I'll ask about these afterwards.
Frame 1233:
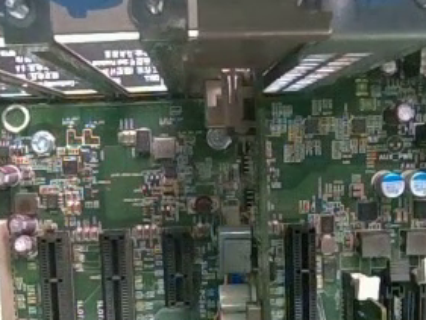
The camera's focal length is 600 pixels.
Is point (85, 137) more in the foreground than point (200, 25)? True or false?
False.
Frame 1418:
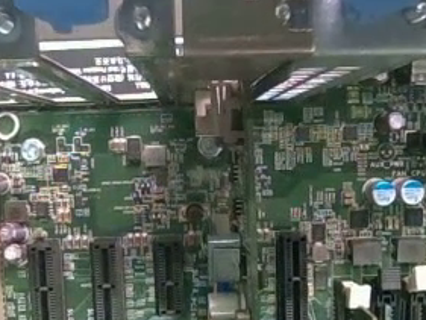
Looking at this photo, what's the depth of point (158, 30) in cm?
Approx. 9.0 centimeters.
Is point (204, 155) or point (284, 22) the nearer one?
Point (284, 22).
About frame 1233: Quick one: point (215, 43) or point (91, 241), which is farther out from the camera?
Point (91, 241).
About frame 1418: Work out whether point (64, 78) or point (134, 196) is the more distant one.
Point (134, 196).
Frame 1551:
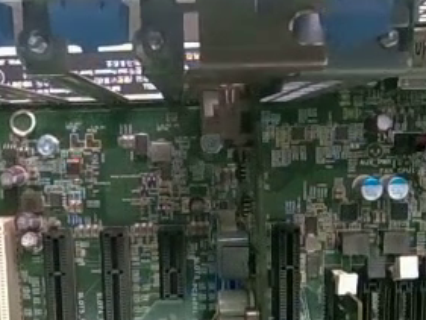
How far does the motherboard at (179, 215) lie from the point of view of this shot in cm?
Approx. 21.6 centimeters.
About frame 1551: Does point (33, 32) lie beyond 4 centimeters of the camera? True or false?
True.
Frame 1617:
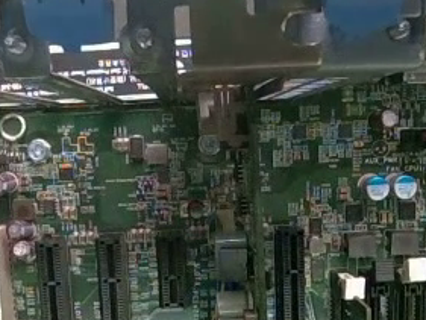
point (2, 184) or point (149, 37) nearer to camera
Point (149, 37).
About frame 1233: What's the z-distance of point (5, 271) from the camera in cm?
Approx. 19.3 centimeters.
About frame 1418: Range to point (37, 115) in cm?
Approx. 19.7 centimeters.
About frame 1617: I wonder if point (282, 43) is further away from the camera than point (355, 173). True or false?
False.
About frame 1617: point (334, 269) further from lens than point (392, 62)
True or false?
True.
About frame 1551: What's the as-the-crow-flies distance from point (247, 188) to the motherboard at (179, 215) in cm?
Approx. 2.7 centimeters.
